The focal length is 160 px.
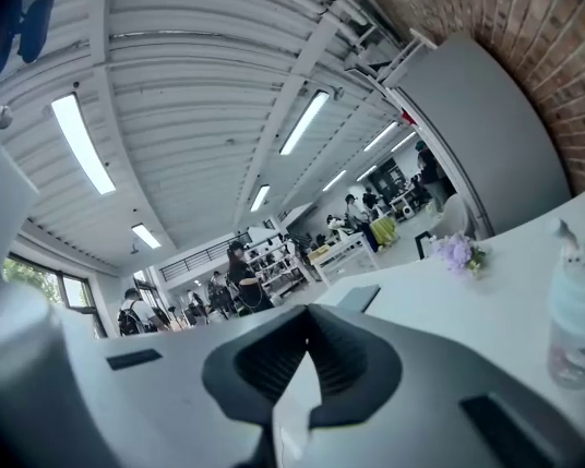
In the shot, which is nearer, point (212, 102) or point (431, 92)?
point (431, 92)

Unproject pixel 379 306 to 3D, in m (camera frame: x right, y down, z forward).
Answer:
(0.276, 0.239, 0.474)

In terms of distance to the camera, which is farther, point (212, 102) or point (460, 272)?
point (212, 102)

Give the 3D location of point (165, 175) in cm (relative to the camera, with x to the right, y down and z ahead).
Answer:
(-196.6, -86.0, 213.7)

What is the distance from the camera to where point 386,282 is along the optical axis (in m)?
0.582

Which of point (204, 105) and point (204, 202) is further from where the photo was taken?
point (204, 202)

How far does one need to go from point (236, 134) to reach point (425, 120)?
2439 millimetres

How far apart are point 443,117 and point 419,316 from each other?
908 mm

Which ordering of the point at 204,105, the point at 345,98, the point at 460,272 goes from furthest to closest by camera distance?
the point at 345,98
the point at 204,105
the point at 460,272

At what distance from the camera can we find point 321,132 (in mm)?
3198

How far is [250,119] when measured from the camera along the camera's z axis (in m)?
2.075

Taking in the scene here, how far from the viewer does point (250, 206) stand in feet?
14.453

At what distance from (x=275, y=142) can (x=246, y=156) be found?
61.5 centimetres

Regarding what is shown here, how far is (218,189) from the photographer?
10.929 feet

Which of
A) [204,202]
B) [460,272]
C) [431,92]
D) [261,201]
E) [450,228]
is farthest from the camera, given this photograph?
[261,201]

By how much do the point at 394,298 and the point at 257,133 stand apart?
9.333ft

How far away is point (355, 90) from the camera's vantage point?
225.7cm

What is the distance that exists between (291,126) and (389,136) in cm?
289.7

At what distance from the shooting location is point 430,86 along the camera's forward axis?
46.9 cm

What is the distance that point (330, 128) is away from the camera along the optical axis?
316.7 cm

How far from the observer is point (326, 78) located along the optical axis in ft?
6.010

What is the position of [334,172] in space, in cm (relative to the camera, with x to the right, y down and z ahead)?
(123.0, -181.1, 457.7)

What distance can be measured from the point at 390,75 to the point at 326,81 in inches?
55.32
